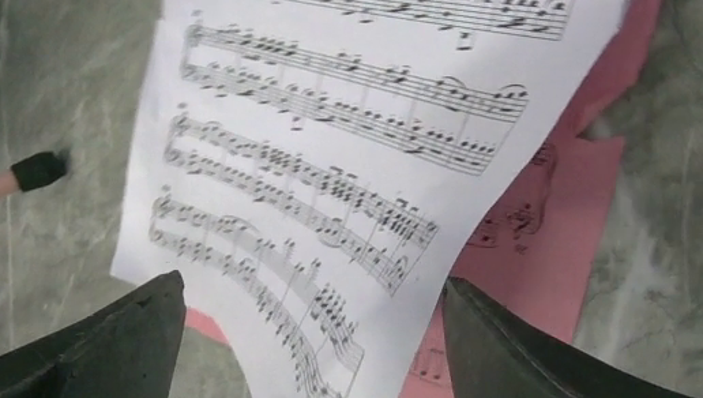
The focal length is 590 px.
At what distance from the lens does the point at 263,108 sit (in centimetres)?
25.4

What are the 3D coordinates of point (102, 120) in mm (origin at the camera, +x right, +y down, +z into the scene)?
(-139, -43, 325)

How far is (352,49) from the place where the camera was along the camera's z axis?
22.6 cm

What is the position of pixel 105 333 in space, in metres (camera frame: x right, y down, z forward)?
(-0.042, 0.023, 0.099)

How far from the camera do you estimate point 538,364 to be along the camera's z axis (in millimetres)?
88

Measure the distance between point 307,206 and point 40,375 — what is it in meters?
0.17

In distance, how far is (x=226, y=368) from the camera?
0.28 m

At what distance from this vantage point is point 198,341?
292 mm

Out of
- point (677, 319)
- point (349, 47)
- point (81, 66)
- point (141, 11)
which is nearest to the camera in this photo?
point (677, 319)

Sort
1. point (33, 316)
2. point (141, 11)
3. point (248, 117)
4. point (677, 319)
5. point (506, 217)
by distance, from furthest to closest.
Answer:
1. point (33, 316)
2. point (141, 11)
3. point (248, 117)
4. point (506, 217)
5. point (677, 319)

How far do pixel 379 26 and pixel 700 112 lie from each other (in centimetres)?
10.8

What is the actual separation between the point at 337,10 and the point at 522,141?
0.09 m

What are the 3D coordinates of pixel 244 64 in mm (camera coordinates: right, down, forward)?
(-47, -58, 258)

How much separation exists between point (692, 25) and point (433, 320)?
122 millimetres

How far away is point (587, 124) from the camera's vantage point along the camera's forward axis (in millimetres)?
180

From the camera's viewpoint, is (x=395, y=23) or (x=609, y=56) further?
(x=395, y=23)

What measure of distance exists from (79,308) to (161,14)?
0.615 ft

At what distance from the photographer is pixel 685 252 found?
6.58 inches

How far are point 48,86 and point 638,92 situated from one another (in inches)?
12.85

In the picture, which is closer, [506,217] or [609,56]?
[609,56]

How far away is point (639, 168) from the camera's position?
0.565 feet

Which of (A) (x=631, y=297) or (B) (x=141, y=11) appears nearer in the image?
(A) (x=631, y=297)

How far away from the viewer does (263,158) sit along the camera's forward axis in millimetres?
257
